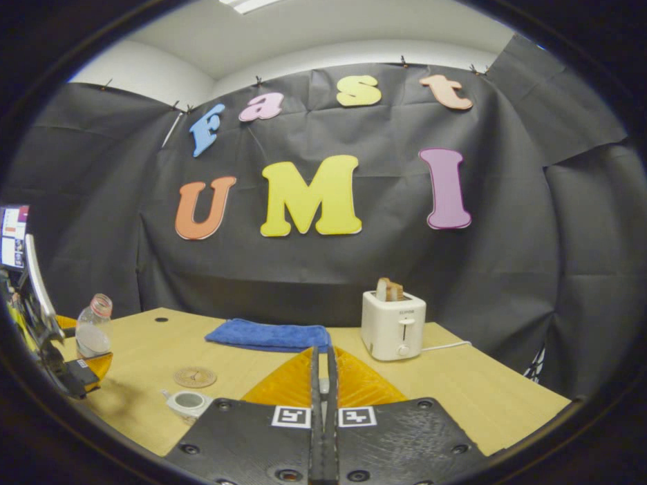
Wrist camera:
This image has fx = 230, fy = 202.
(1) If you measured straight from the toaster @ <393, 327> to pixel <266, 354> with a ruler, what would you get? Answer in a sentence.
Solution: distance from the toaster @ <393, 327> to pixel <266, 354> is roughly 315mm
(2) For this image, determine the depth of the toaster @ <393, 327>. Answer in a sentence.
Solution: In camera coordinates, the toaster @ <393, 327> has a depth of 420mm.
(3) What distance separates pixel <343, 170> from pixel <305, 300>? Answer in a sentence.
Solution: The vector from pixel <343, 170> to pixel <305, 300> has a length of 481mm.
(4) Which is the closer of the two, pixel <343, 170> or pixel <419, 385>? Answer in a sentence.
Solution: Measured from the camera, the closer of pixel <343, 170> and pixel <419, 385> is pixel <419, 385>.
(5) Quick one: depth of pixel <266, 354>? Answer in a sentence.
Solution: From the lens, pixel <266, 354> is about 485mm away.
(6) which one closer to camera, pixel <145, 185> or pixel <319, 316>? Answer in a sentence.
Solution: Looking at pixel <145, 185> and pixel <319, 316>, what sits nearer the lens is pixel <319, 316>.
(7) Can you tell how far pixel <305, 300> is from the camera? Answer in a sentence.
Solution: Pixel <305, 300> appears at a camera distance of 686mm.
